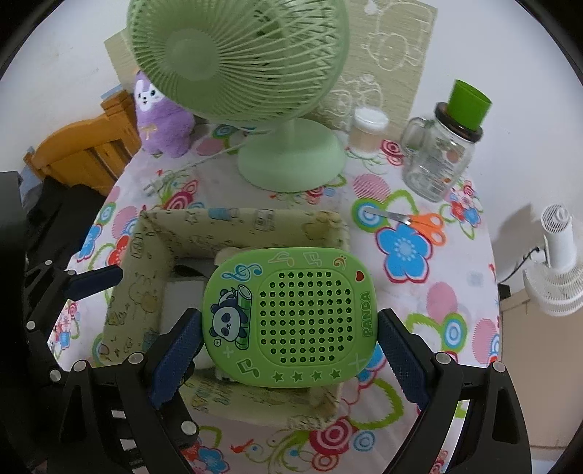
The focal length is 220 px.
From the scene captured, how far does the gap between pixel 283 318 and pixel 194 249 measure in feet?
0.522

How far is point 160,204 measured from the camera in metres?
0.313

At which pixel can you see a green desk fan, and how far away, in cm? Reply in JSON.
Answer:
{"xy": [254, 91], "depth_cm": 14.2}

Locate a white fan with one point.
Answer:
(557,269)

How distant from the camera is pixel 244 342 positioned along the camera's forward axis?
0.337 feet

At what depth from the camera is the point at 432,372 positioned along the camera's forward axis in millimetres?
60

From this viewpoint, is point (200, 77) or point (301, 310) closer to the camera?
point (301, 310)

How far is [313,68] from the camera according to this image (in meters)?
0.124

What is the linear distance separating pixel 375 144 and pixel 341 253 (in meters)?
0.278

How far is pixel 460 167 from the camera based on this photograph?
217 mm

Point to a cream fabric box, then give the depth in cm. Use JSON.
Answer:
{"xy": [145, 276], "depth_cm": 18.9}

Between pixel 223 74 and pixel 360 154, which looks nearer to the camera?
pixel 223 74

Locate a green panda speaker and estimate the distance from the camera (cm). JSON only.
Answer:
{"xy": [291, 317], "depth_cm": 10.6}

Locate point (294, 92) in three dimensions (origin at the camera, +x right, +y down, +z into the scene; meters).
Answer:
(0.003, -0.127, 0.148)

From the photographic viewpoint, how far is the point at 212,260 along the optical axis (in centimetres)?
24.8

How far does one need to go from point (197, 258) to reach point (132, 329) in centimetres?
11.4

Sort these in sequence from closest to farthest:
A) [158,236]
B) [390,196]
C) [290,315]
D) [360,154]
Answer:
1. [290,315]
2. [158,236]
3. [390,196]
4. [360,154]

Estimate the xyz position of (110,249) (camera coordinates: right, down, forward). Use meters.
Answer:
(-0.295, -0.001, 0.283)

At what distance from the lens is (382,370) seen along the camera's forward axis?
7.95 inches

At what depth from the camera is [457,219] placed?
280 millimetres

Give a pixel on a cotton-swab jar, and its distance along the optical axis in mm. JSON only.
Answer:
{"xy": [368, 131], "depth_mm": 285}

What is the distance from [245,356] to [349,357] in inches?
2.05
